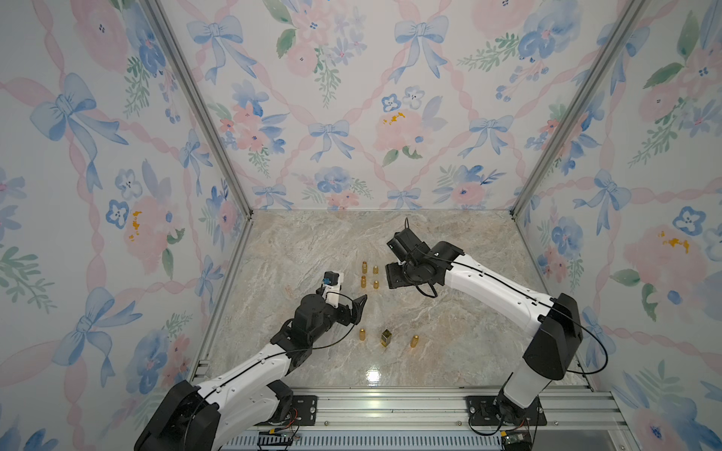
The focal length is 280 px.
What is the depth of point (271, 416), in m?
0.638
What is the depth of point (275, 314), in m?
0.936
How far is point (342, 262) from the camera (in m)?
1.067
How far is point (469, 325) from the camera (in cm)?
91.5
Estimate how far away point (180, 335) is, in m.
0.824
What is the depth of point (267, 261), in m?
1.071
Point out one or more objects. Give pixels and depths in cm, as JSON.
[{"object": "aluminium base rail", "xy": [452, 416], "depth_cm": 75.6}]
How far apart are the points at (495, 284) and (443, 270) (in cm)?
9.5
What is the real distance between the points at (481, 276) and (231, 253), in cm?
99.4
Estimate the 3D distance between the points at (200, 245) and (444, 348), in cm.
84.9
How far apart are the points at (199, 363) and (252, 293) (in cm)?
25.3
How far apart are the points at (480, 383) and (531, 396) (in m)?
0.230
